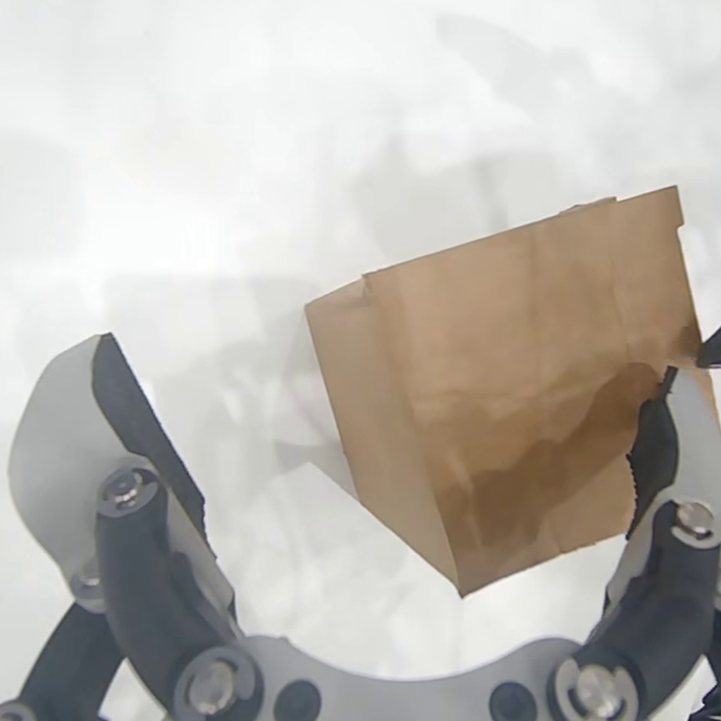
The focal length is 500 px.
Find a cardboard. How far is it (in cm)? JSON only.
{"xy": [489, 376], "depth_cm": 12.2}
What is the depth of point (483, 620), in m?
0.214
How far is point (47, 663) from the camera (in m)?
0.075
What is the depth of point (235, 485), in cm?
17.7
